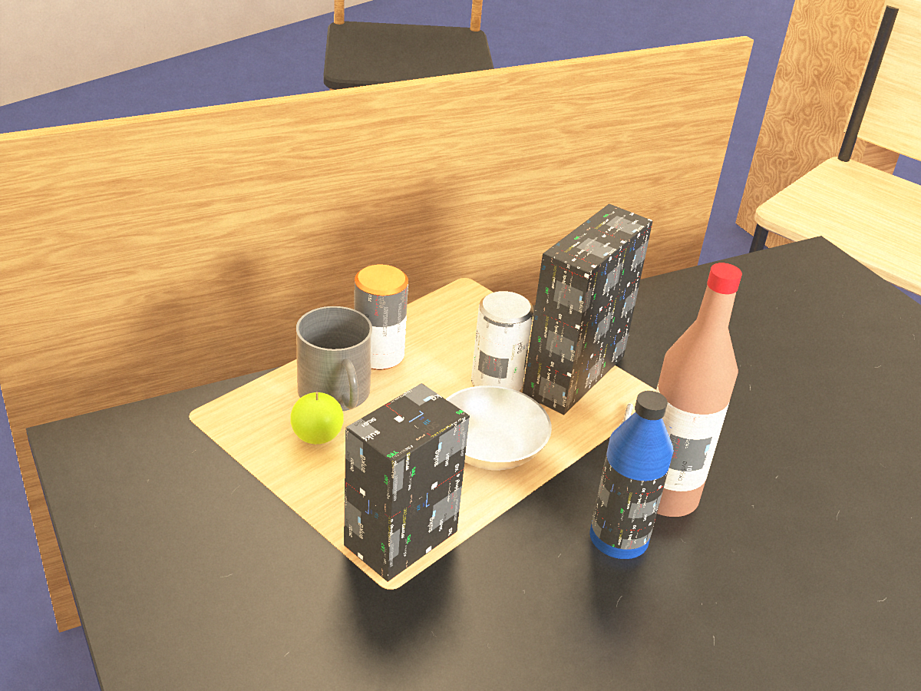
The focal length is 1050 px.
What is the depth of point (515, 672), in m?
0.992
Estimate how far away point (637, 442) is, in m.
1.034
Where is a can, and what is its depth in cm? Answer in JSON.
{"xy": [384, 312], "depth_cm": 128.2}
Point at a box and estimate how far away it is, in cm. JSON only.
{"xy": [404, 479], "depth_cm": 99.3}
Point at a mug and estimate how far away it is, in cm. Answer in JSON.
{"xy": [335, 365], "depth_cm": 122.6}
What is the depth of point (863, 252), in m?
2.116
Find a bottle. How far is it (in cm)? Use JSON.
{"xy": [632, 480], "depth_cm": 104.9}
